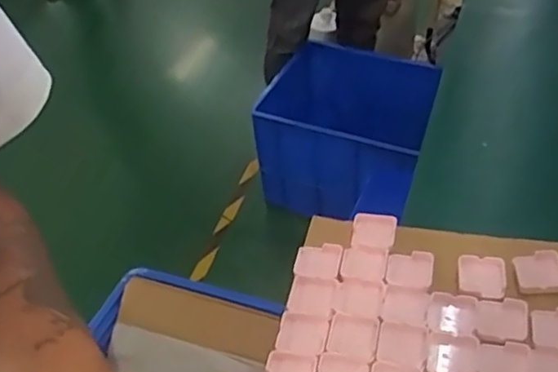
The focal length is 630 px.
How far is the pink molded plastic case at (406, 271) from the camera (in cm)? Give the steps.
Endpoints: (386, 271), (433, 271)
Real span ≈ 6.4 cm
Apparent span = 433 - 386 = 47 px
Distance = focal length * real span / apparent span = 630 * 6.4 / 47 = 85.8 cm
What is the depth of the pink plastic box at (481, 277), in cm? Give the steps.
Endpoints: (457, 277), (506, 277)
Real span ≈ 6.6 cm
Apparent span = 506 - 457 = 49 px
Distance = focal length * real span / apparent span = 630 * 6.6 / 49 = 84.9 cm
